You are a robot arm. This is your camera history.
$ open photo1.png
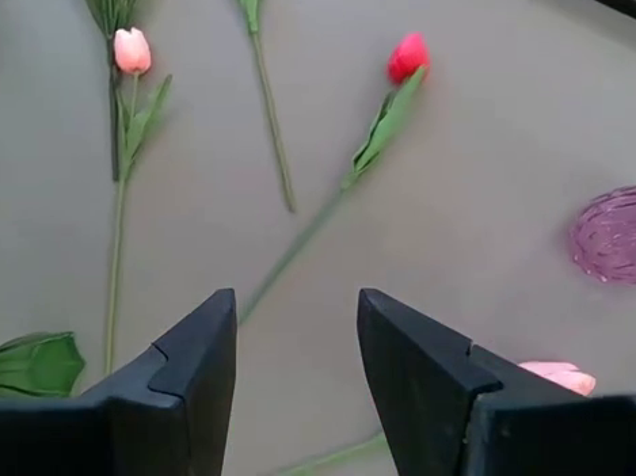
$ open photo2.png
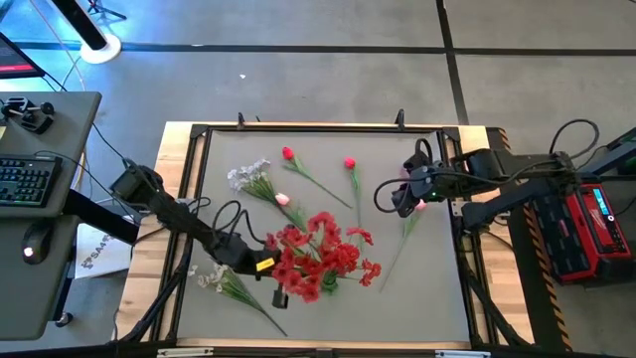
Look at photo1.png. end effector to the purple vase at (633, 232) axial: 16.8 cm
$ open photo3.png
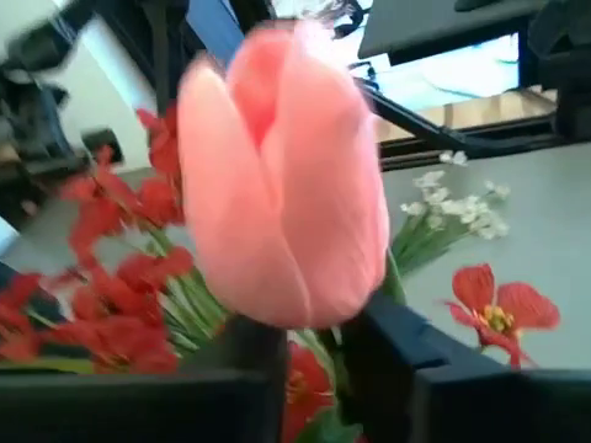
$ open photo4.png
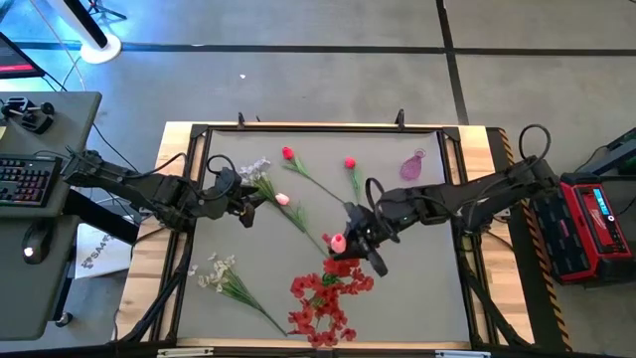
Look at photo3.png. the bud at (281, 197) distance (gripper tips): 4.3 cm
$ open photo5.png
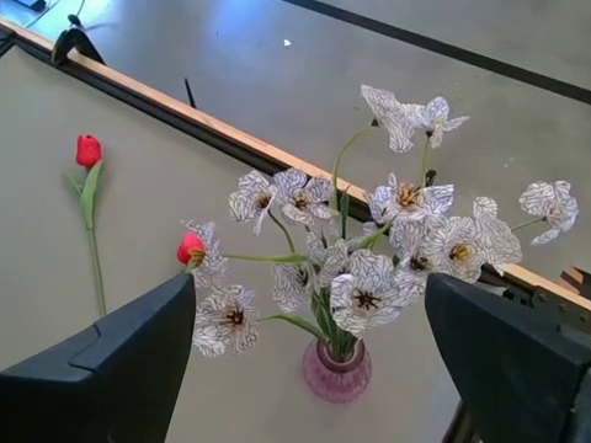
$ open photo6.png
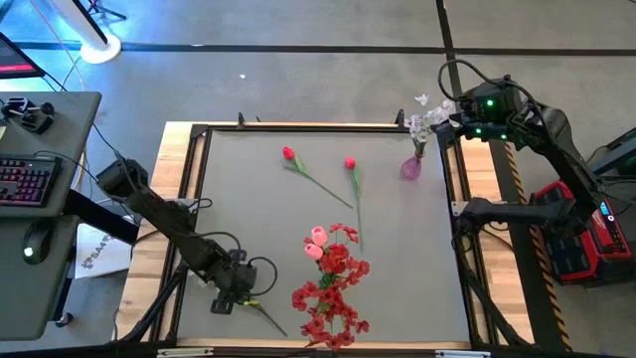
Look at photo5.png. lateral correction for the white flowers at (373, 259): Right
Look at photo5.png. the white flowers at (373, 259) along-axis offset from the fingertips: 5.4 cm
